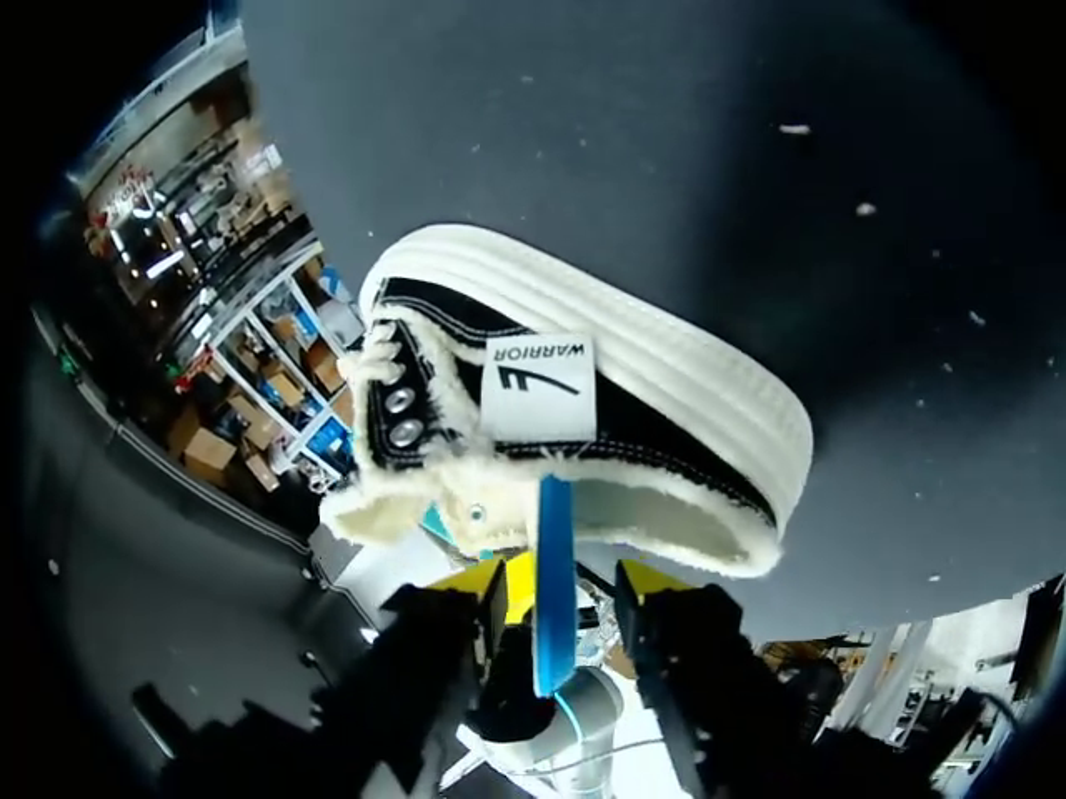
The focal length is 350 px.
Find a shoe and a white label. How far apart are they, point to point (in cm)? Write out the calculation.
Shoe: pixel (690, 475), depth ≈ 8.8 cm
White label: pixel (538, 378), depth ≈ 10.4 cm
Offset across the image ≈ 4.9 cm
Depth offset = 10.4 - 8.8 = 1.6 cm
Distance = sqrt(offset across the image^2 + depth offset^2) = sqrt(4.9^2 + 1.6^2) = 5.2 cm
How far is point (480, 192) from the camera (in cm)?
11.9
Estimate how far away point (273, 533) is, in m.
2.929
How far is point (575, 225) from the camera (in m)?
0.106
